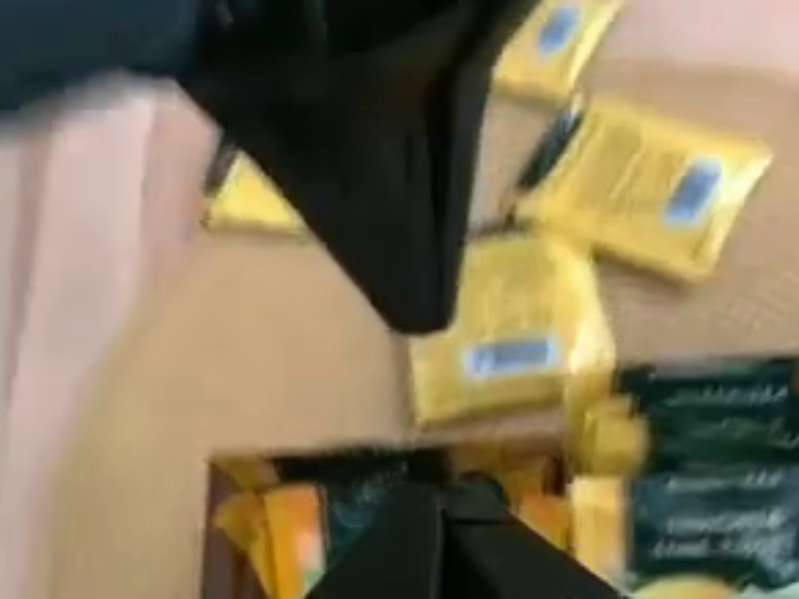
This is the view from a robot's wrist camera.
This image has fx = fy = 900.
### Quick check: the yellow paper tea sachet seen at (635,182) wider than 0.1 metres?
no

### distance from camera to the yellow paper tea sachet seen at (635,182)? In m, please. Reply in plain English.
The yellow paper tea sachet seen at (635,182) is at a depth of 0.317 metres.

